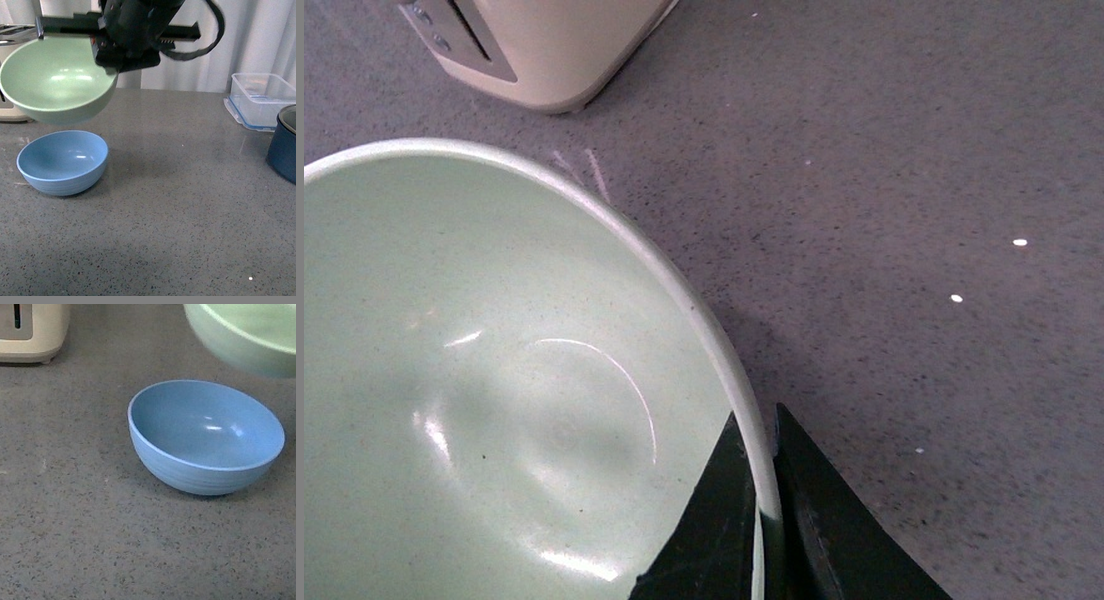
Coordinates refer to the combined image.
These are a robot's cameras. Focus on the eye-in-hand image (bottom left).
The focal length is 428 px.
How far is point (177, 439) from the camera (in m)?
0.410
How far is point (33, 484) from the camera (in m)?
0.369
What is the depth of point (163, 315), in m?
0.753
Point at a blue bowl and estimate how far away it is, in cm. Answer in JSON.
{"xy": [208, 437], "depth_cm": 41.5}
